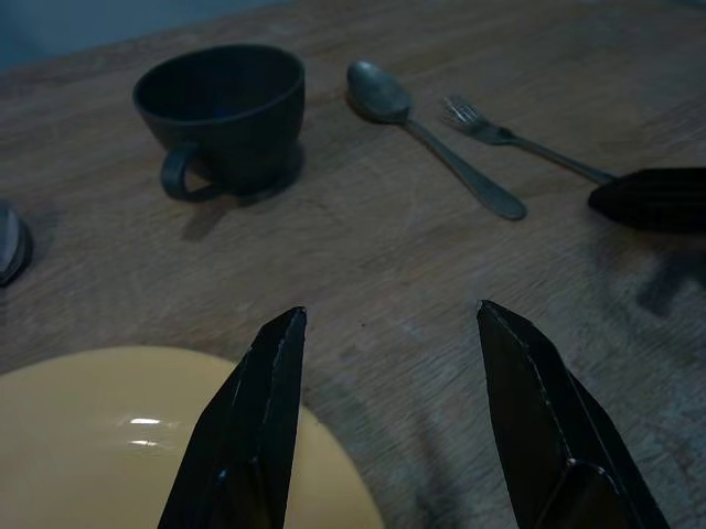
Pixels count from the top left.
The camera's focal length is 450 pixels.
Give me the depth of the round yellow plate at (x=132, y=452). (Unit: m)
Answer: Close to 0.178 metres.
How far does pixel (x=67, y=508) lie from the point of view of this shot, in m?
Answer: Somewhere near 0.168 metres.
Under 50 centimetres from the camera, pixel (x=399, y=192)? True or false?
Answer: true
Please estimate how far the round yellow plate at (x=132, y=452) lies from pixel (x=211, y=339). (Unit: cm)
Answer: Approximately 6.0 centimetres.
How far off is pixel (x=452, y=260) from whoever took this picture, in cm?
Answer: About 24.9 centimetres from the camera.
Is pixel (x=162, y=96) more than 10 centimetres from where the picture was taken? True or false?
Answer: true
